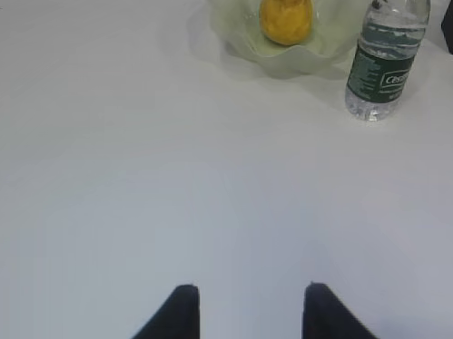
* **end effector to the bottle @ (397, 19) axial:** 0.34 m
* **the bottle @ (397, 19) left-right relation to gripper:** Right
